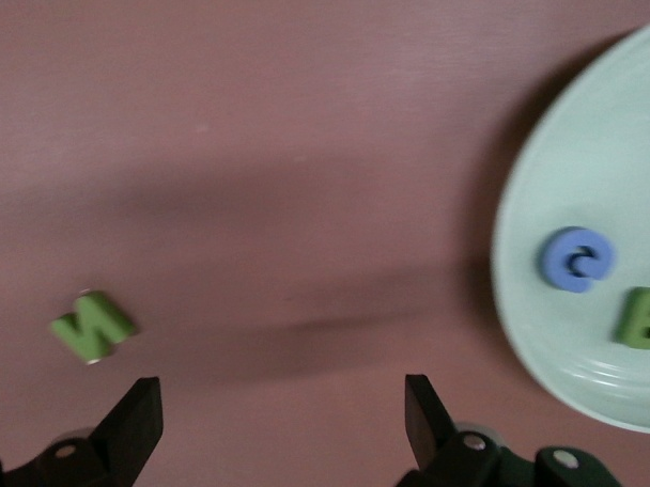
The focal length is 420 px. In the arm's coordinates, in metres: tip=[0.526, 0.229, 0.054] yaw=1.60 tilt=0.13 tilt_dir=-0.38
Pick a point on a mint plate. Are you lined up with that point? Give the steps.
Mint plate: pixel (563, 328)
Where the gripper would land: (294, 318)
Gap right in the image ≈ 0.140 m
Gap up in the image ≈ -0.003 m
Image right, in the arm's axes = (cos(yaw), sin(yaw)) = (cos(1.60), sin(1.60)) = (-0.029, 1.000)
Image up, in the arm's axes = (-sin(yaw), cos(yaw)) = (-1.000, -0.029)
Move = gap right · image right + gap up · image up = 0.140 · (-0.029, 1.000) + (-0.003) · (-1.000, -0.029) = (-0.001, 0.140) m
New position = tip + move = (0.526, 0.229) + (-0.001, 0.140) = (0.525, 0.369) m
Length of the move = √((-0.001)² + 0.140²) = 0.140 m
Lined up (within 0.02 m)? 0.140 ≥ 0.02, so no
